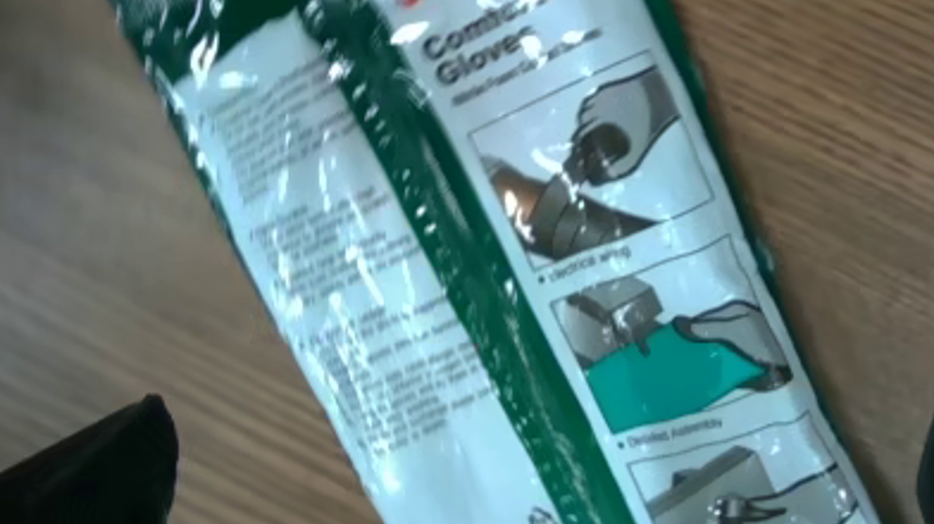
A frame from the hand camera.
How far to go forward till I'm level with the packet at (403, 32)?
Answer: Approx. 11.2 centimetres.
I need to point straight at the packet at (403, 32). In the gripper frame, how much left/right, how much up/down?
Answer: Left 3.6 centimetres and up 2.1 centimetres.
